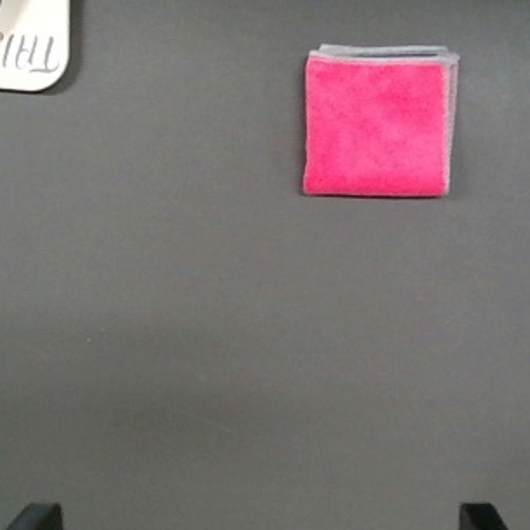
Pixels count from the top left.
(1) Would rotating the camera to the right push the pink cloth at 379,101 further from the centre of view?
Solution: no
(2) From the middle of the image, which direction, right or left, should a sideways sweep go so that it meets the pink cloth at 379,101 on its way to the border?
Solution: right
